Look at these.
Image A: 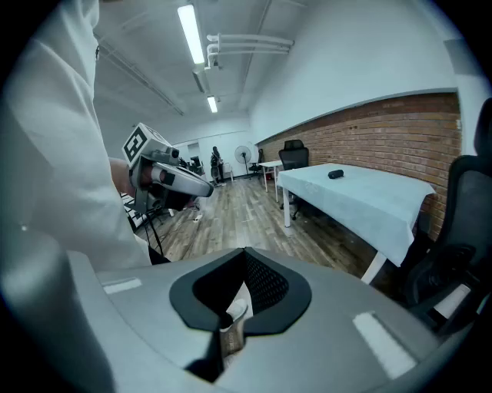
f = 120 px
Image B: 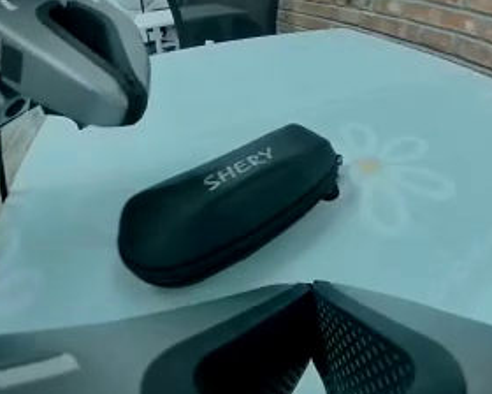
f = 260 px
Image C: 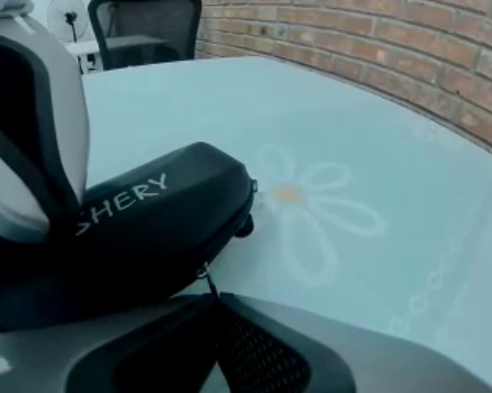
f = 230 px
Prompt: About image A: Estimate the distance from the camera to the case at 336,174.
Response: 74 cm.

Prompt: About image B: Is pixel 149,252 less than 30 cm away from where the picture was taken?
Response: Yep.

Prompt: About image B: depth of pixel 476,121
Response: 25 cm.

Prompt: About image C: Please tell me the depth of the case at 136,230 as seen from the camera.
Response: 9 cm.

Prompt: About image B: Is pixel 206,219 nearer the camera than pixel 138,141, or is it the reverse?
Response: Pixel 206,219.

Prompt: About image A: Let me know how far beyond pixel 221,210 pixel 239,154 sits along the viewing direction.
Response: 262 cm.

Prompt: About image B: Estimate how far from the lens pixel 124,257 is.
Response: 16 cm.

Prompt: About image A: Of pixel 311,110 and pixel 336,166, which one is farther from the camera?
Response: Pixel 311,110.

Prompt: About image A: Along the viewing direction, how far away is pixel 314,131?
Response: 159 cm.

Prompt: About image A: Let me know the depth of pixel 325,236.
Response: 118 cm.

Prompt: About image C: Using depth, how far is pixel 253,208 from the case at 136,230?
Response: 10 cm.

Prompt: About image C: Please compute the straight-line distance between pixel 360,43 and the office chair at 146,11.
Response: 91 cm.

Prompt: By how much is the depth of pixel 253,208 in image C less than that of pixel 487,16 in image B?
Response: 15 cm.

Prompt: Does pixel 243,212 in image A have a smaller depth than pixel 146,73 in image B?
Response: Nope.

